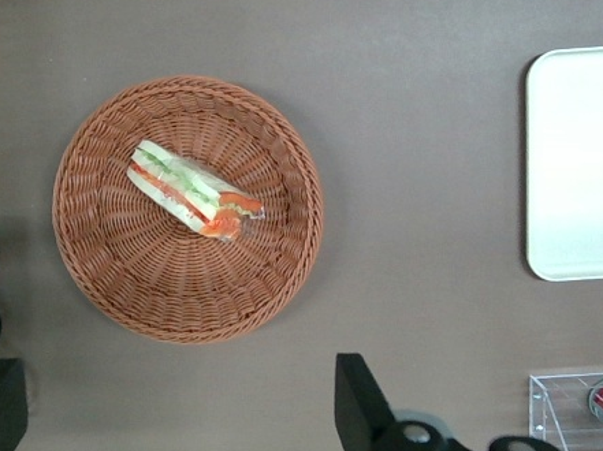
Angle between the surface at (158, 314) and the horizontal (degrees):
50 degrees
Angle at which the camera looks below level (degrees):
78 degrees
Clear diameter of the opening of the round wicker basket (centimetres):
27.3 centimeters
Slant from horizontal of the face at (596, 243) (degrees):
0 degrees
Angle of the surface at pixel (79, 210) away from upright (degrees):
41 degrees
